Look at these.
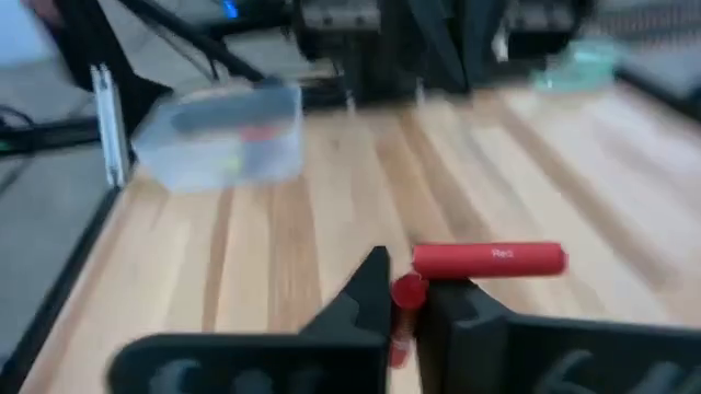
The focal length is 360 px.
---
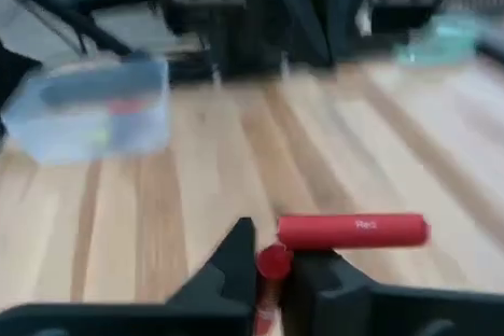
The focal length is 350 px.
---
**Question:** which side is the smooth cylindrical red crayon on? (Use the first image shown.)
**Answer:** Right

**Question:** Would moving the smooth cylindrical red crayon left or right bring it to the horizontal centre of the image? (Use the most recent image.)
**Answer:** Left

